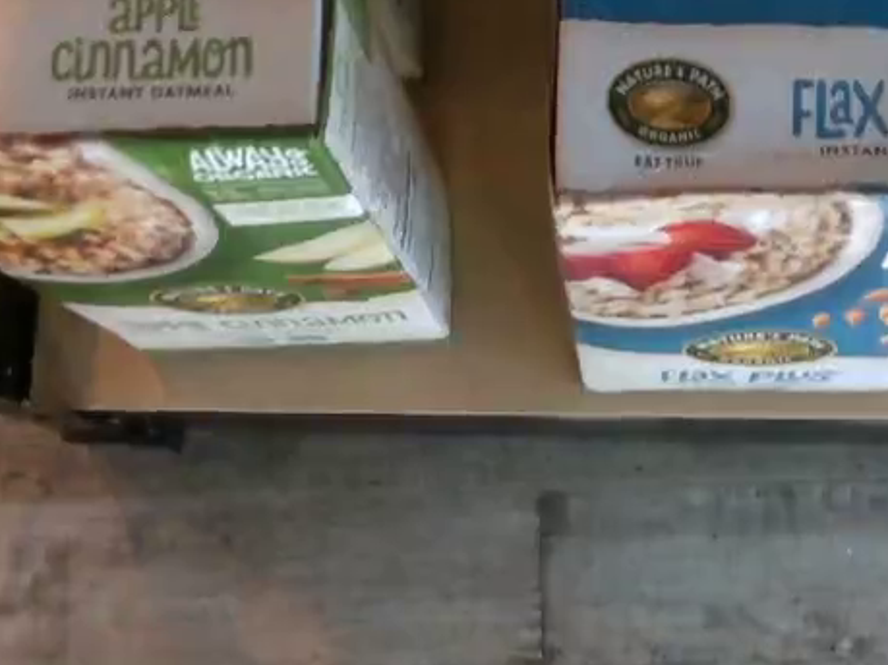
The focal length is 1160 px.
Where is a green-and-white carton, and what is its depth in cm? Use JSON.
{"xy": [269, 238], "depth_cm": 33.4}
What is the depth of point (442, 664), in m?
0.54
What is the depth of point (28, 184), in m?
0.29
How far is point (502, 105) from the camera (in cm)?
48.3
